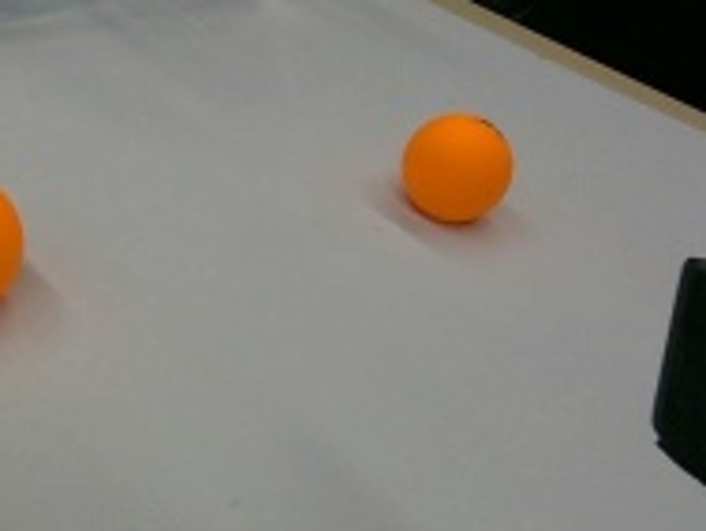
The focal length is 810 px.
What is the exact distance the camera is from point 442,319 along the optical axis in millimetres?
271

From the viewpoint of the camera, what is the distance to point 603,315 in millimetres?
298

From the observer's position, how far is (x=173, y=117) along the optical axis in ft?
1.066

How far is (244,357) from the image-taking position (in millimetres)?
231

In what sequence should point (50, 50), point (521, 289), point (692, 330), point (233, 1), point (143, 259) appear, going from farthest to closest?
point (233, 1) → point (50, 50) → point (521, 289) → point (143, 259) → point (692, 330)

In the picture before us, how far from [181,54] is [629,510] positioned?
10.47 inches

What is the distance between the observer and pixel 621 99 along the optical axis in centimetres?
46.7

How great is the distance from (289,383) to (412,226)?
102mm

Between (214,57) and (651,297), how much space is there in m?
0.212

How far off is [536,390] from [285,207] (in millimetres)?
105

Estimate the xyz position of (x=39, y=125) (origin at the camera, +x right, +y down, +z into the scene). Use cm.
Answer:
(-12.0, -5.4, 29.4)

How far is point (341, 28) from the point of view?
1.482ft

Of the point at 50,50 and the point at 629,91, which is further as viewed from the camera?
the point at 629,91

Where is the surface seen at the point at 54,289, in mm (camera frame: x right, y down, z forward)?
(-87, 7, 228)

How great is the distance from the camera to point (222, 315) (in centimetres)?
24.1

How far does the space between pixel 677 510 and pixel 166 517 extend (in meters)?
0.136

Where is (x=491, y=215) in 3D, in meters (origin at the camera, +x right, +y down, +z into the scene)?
(0.052, -0.020, 0.331)

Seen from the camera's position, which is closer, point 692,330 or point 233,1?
point 692,330

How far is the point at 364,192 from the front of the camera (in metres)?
0.319

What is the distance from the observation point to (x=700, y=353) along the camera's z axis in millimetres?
90

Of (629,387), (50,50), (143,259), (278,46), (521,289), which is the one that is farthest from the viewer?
(278,46)

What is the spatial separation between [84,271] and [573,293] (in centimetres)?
17.0

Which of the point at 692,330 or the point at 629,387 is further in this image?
the point at 629,387
